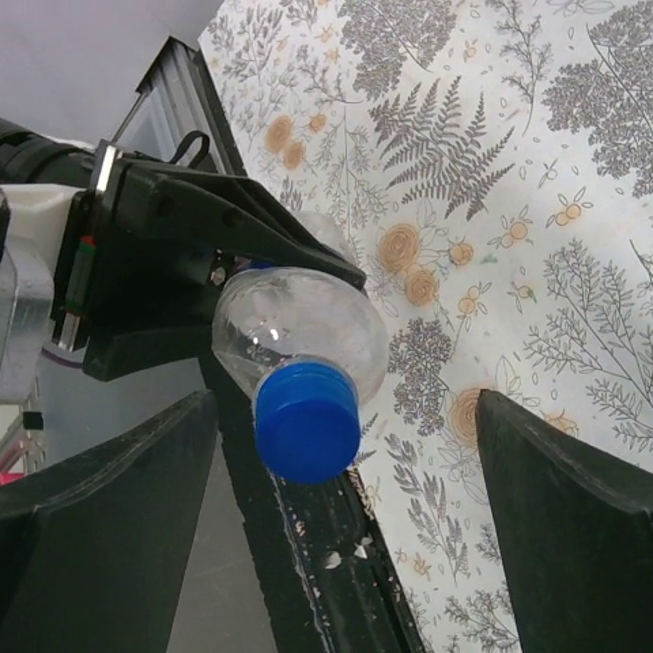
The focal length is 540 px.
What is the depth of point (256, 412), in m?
0.15
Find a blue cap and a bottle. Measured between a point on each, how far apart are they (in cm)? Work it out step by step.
Blue cap: at (306, 415), depth ≈ 14.4 cm
Bottle: at (298, 339), depth ≈ 17.7 cm
Offset in the image plane ≈ 2.1 cm
Depth offset = 17.7 − 14.4 = 3.3 cm
Total distance = √(offset in the image plane² + depth offset²) = √(2.1² + 3.3²) = 3.9 cm
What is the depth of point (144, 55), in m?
0.73
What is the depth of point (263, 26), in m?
0.60
